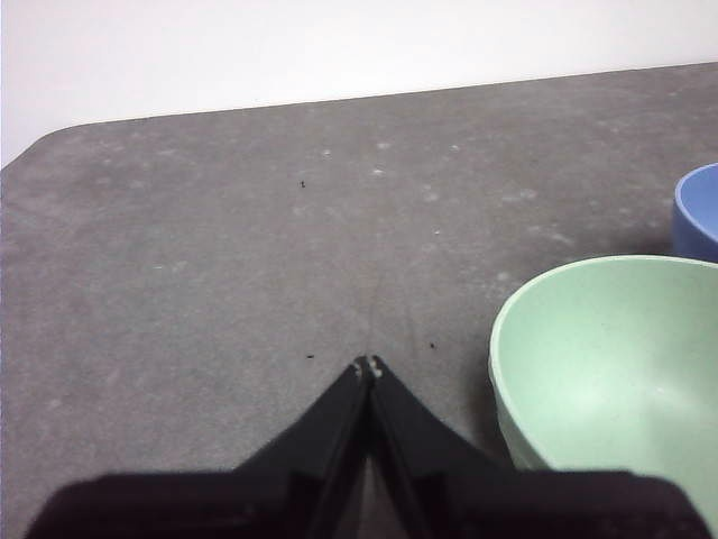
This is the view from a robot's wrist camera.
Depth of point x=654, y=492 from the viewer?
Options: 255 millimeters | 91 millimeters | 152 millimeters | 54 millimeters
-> 54 millimeters
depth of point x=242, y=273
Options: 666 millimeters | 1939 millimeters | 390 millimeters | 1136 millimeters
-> 390 millimeters
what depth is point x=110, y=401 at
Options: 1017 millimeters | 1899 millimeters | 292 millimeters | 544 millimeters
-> 292 millimeters
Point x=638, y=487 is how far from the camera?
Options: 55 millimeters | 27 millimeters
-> 55 millimeters
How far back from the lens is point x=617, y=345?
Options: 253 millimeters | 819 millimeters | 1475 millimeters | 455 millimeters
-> 253 millimeters
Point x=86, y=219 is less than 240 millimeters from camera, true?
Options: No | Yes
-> No
